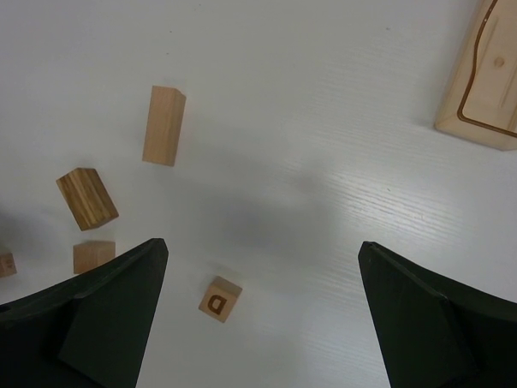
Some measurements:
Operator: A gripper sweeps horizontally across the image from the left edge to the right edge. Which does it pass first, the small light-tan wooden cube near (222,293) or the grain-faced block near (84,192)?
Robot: the grain-faced block
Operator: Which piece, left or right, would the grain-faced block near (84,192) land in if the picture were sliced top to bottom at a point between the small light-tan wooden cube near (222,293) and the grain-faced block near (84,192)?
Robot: left
